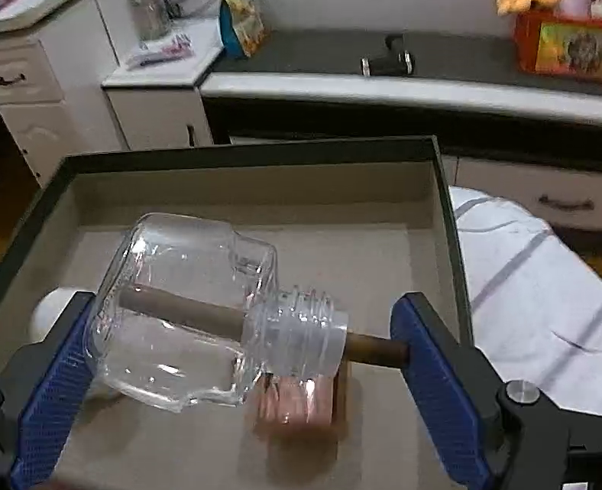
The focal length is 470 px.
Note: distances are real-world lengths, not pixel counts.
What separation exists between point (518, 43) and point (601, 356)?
104.7 cm

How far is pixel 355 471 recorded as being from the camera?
21.6 centimetres

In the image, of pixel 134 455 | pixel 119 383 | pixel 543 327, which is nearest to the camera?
pixel 119 383

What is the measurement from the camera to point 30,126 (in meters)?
1.140

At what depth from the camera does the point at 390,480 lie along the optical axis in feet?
0.689

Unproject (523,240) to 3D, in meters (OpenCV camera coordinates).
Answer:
(0.152, 0.001, 0.298)

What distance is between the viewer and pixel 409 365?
11.0cm

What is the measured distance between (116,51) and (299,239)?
3.789 ft

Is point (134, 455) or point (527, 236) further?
point (527, 236)

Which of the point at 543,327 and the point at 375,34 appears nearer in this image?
the point at 543,327

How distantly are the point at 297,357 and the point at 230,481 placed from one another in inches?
5.99

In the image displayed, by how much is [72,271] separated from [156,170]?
10.0 cm

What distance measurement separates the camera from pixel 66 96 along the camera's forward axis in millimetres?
1048

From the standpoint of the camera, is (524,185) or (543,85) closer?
(543,85)

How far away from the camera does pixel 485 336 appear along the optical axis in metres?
0.256

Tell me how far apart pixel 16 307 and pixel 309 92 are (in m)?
0.887

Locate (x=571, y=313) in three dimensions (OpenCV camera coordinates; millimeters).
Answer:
(166, 47, 254)

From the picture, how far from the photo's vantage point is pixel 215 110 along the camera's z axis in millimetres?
1155

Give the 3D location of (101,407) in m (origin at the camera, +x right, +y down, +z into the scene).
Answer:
(-0.113, 0.099, 0.249)

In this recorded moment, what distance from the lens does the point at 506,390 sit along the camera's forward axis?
8.1 centimetres

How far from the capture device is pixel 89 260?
33.1 centimetres

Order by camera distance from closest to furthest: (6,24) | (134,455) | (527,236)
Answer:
1. (134,455)
2. (527,236)
3. (6,24)

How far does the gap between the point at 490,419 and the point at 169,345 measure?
70mm
